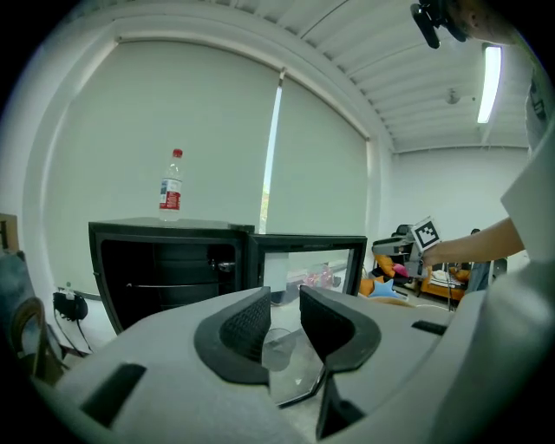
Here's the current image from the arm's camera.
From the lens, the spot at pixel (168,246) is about 44.5 centimeters away.
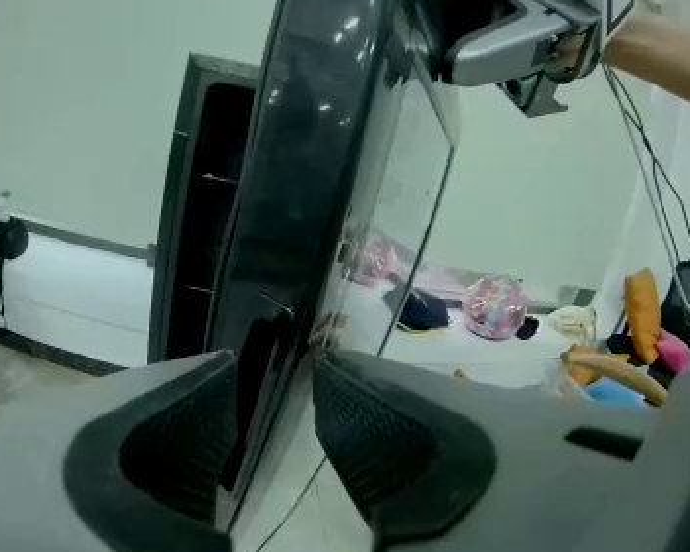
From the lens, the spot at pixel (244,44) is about 70.1 centimeters away.
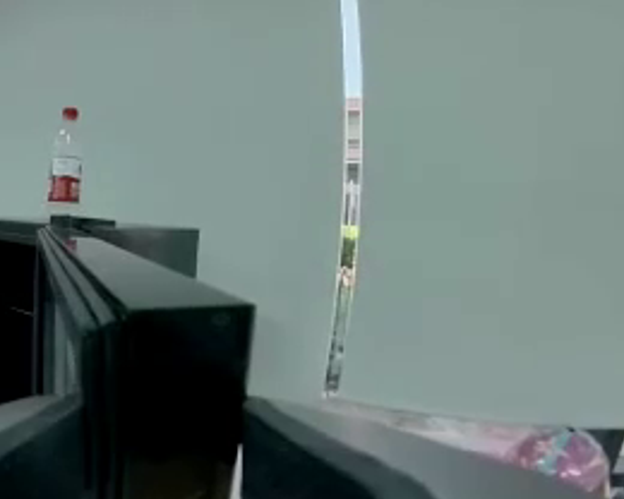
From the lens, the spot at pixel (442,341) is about 94.6 centimeters away.
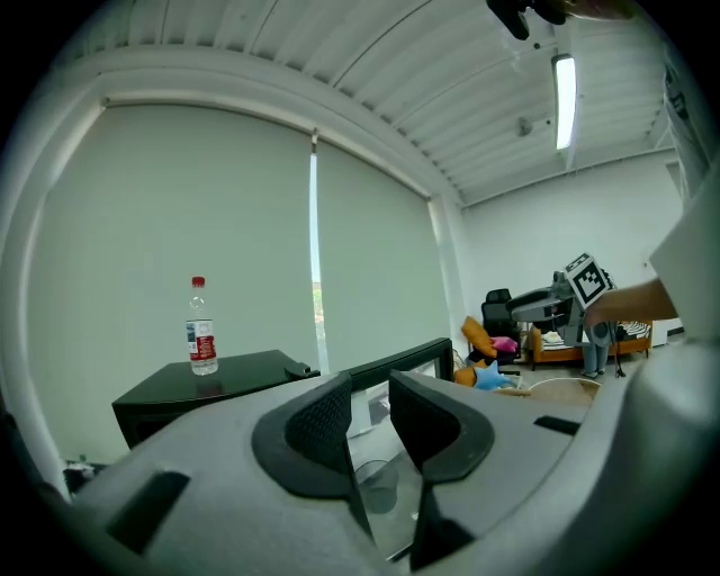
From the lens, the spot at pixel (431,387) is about 8.1 centimeters away.
